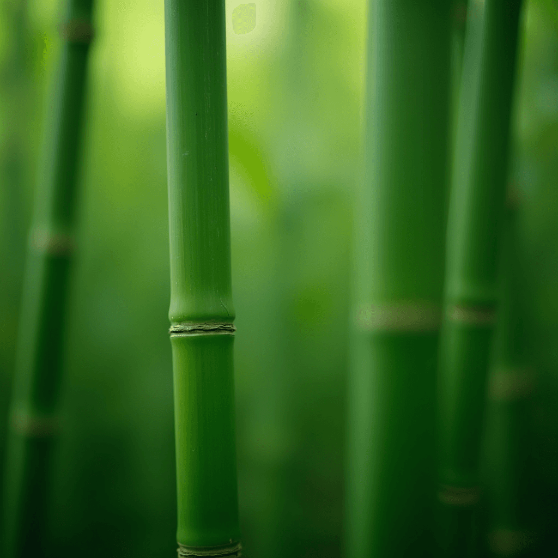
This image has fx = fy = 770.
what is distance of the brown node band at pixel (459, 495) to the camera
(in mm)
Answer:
730 millimetres
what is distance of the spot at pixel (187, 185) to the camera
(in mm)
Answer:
585 millimetres
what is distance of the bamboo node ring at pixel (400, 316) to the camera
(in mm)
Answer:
601 millimetres
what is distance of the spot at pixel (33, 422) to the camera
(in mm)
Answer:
847 millimetres
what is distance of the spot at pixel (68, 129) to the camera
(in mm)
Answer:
839 millimetres
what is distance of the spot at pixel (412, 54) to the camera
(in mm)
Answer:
591 millimetres
